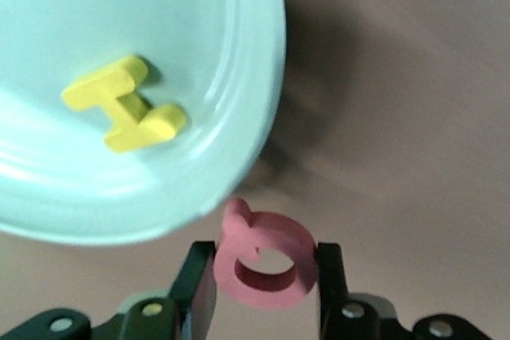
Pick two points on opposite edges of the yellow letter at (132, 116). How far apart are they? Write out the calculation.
Actual size ~ 3.1 cm
Endpoints: (95, 69), (154, 144)
Size in the image = sqrt((154 - 95)**2 + (144 - 69)**2) = 95 px
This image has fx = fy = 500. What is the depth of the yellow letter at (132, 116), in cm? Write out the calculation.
Depth = focal length * actual size / size in the image = 500 * 3.1 / 95 = 16.3 cm
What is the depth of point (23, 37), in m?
0.162
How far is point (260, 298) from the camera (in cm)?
15.0
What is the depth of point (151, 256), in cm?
23.1
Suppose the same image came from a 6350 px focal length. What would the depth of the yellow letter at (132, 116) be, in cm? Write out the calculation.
Depth = focal length * actual size / size in the image = 6350 * 3.1 / 95 = 207.2 cm
